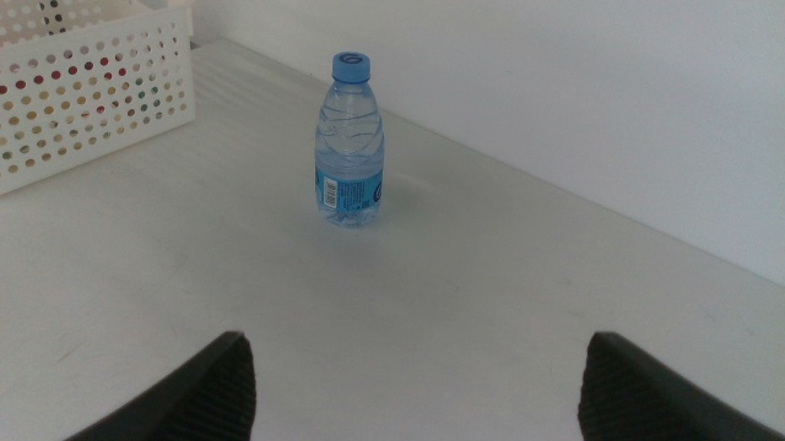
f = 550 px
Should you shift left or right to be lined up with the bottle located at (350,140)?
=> I'd say left.
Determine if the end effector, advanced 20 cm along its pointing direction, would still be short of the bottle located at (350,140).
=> Yep
